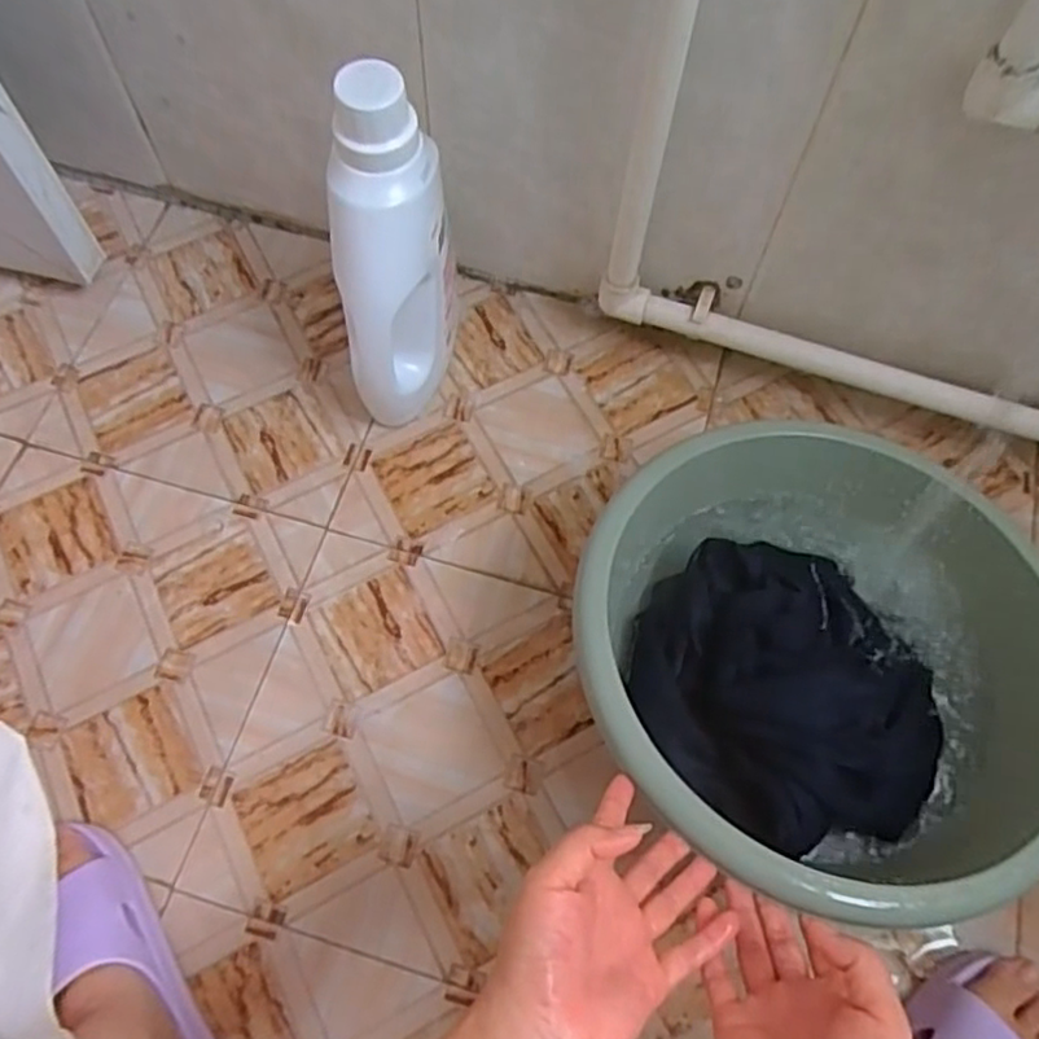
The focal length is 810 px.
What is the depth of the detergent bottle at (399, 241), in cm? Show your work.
Endpoints: (362, 58), (413, 420)
True size ≈ 28.8 cm
Apparent size = √((413 - 362)² + (420 - 58)²) = 366 px
Depth = focal length · true size / apparent size = 810 · 28.8 / 366 = 63.7 cm
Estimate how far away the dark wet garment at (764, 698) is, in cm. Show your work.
Endpoints: (669, 575), (900, 839)
True size ≈ 24.5 cm
Apparent size = √((900 - 669)² + (839 - 575)²) = 351 px
Depth = focal length · true size / apparent size = 810 · 24.5 / 351 = 56.5 cm
